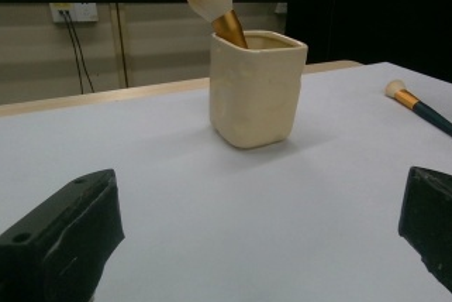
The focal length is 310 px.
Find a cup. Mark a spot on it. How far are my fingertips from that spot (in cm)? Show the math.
Where the fingertips would meet: at (256, 181), depth: about 11.4 cm
Cup: at (255, 88), depth: about 29.4 cm
Ahead = object depth - fingertip depth = 29.4 - 11.4 = 18.0 cm
Right of the fingertips: about 1.5 cm
Down from the fingertips: about -7.7 cm
Straight-line distance = sqrt(ahead^2 + right^2 + down^2) = sqrt(18.0^2 + 1.5^2 + (-7.7)^2) = 19.6 cm
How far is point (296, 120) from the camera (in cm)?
41.1
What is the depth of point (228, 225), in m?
0.244
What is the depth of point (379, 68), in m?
0.644
